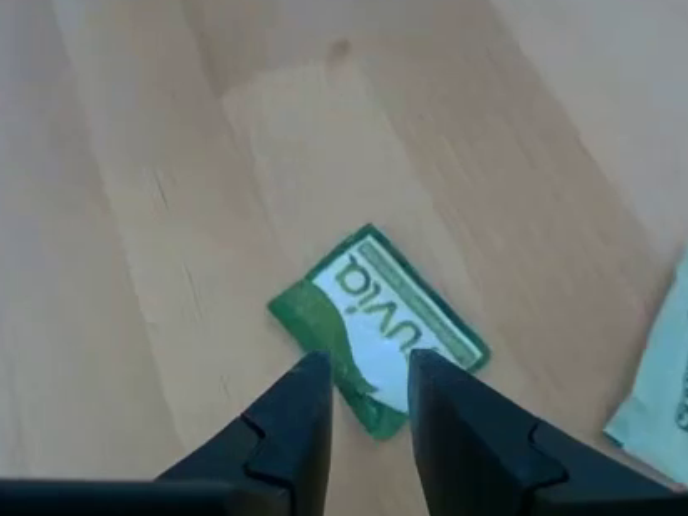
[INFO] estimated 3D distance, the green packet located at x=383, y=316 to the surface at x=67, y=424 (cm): 10
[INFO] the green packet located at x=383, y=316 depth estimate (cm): 15
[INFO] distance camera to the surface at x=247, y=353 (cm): 15
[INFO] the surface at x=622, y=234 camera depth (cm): 15
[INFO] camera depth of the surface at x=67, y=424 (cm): 15
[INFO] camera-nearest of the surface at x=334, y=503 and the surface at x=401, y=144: surface at x=334, y=503
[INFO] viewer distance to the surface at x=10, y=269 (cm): 17
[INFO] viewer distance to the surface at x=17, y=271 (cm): 17
